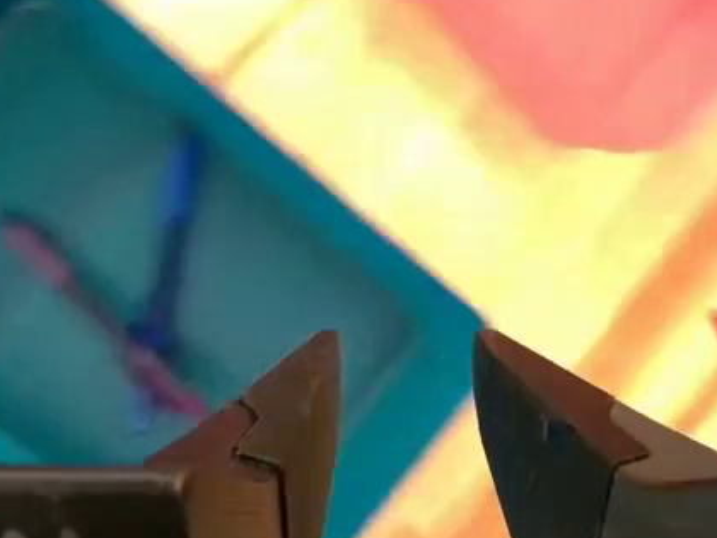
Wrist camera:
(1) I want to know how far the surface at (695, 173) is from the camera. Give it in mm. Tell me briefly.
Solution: Along the camera's viewing axis, the surface at (695, 173) is 299mm out.
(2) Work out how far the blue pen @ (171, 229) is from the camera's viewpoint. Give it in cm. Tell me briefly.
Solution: Looking through the camera, the blue pen @ (171, 229) is about 25.4cm away.
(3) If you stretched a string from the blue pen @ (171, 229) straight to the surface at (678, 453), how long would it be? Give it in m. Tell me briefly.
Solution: Measured point to point, the blue pen @ (171, 229) and the surface at (678, 453) are 0.231m apart.
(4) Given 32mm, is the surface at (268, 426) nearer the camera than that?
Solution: No
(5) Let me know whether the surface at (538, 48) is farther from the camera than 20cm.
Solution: Yes
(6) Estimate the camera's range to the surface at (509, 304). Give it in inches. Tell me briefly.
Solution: From where the picture was taken, the surface at (509, 304) is about 11.3in away.
